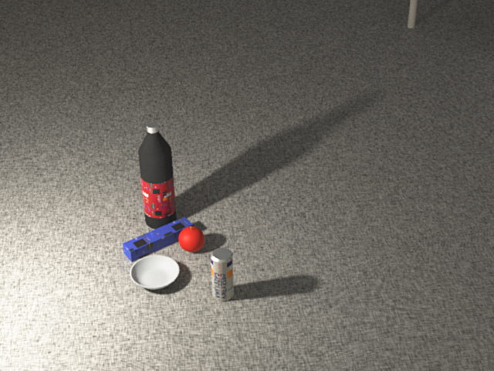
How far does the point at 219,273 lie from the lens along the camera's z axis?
1.982m

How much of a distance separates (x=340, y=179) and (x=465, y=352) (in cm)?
72.7

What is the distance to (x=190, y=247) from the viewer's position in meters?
2.157

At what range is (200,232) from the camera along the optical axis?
2170 mm

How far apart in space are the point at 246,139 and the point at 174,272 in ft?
2.232

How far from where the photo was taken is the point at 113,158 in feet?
8.411

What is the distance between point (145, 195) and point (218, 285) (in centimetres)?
36.8

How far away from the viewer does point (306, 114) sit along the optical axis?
276.6 cm

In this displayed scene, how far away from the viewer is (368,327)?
1.959 meters

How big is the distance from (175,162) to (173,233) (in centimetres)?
39.3

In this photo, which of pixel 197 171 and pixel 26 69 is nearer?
pixel 197 171

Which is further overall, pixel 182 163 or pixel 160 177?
pixel 182 163

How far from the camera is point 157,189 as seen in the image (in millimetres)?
2192

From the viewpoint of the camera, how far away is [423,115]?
2.754m

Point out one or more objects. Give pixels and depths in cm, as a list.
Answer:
- bowl (154, 271): 212.3 cm
- bottle (157, 178): 217.1 cm

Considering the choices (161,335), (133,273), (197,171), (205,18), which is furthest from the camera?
(205,18)

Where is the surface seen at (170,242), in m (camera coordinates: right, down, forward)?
(-0.207, 0.153, 2.209)

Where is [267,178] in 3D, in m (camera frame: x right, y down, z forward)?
(0.061, -0.020, 2.463)
